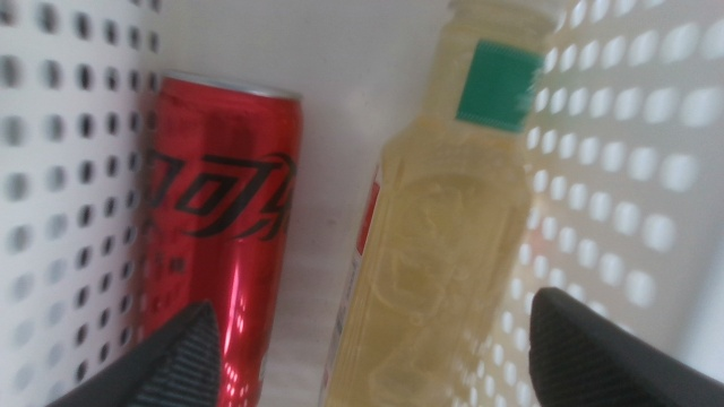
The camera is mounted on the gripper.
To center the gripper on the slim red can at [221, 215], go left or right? left
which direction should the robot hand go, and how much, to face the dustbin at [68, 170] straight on left: 10 centimetres; up: 2 centimetres
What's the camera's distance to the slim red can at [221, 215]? 20 centimetres
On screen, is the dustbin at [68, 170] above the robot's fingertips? yes
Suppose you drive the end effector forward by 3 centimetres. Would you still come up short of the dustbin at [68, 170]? yes
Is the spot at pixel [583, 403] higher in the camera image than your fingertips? no
